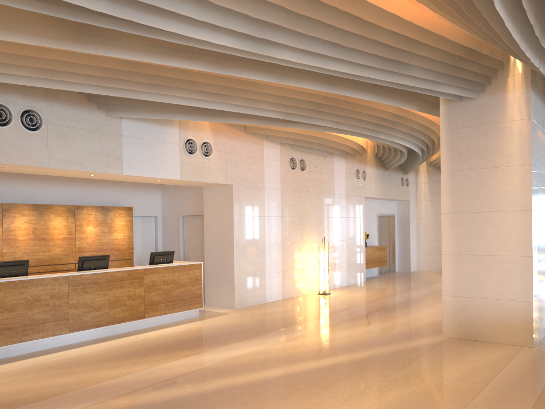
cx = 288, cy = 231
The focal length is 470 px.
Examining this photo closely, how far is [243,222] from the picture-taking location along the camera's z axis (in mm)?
10061

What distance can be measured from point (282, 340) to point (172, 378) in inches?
83.1

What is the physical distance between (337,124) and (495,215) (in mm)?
3331

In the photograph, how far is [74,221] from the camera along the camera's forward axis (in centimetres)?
939

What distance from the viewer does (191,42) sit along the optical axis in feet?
15.3

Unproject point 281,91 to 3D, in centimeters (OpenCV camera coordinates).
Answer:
(-11, -218, 735)

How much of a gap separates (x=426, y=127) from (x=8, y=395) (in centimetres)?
923

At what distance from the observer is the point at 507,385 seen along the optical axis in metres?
4.97

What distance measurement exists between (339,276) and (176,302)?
574 cm

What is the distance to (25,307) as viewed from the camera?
21.4 ft

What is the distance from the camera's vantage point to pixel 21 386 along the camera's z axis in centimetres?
517

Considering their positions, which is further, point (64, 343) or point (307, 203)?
point (307, 203)

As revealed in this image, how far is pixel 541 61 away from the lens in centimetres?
561

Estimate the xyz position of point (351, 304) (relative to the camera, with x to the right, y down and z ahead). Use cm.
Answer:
(136, 158, 1027)

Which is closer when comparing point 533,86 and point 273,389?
point 273,389

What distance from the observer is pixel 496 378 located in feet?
17.0

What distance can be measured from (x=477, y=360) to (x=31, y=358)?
5799mm

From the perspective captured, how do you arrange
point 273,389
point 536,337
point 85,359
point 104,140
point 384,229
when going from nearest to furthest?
point 273,389
point 85,359
point 536,337
point 104,140
point 384,229

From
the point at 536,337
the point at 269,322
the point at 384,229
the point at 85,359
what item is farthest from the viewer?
the point at 384,229

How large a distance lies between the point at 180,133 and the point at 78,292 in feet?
11.0

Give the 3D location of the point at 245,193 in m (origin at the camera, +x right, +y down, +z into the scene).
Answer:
(-0.93, -0.83, 10.12)

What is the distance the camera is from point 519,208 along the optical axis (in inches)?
257

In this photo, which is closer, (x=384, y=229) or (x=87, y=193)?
(x=87, y=193)
